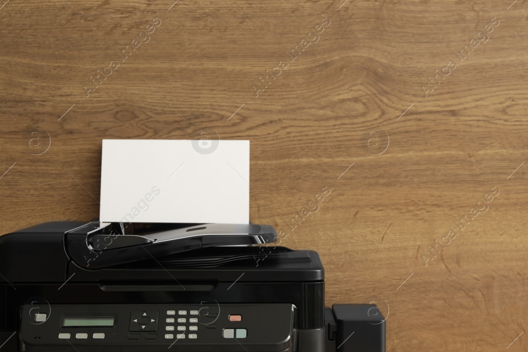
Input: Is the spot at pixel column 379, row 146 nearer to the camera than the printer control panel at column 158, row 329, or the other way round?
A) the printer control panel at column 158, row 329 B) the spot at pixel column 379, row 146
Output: A
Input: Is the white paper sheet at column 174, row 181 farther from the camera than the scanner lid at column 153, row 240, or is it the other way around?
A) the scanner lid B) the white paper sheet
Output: B
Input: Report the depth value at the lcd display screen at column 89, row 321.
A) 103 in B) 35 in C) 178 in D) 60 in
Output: B
